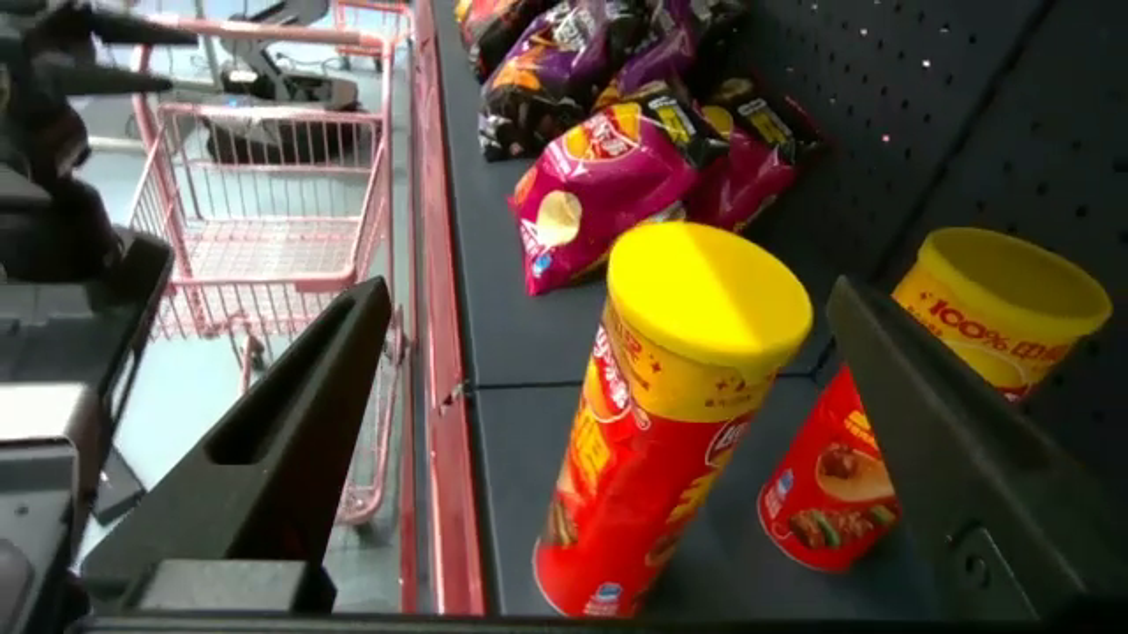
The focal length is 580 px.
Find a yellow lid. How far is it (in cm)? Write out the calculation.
Location: (711, 298)
Edge pixels: (609, 262), (810, 329)
Apparent size = √((810 − 609)² + (329 − 262)²) = 212 px
True size ≈ 6.8 cm
Distance = focal length × true size / apparent size = 580 × 6.8 / 212 = 18.6 cm
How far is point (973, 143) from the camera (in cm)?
35.0
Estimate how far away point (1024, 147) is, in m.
0.320
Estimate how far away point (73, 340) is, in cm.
49.1
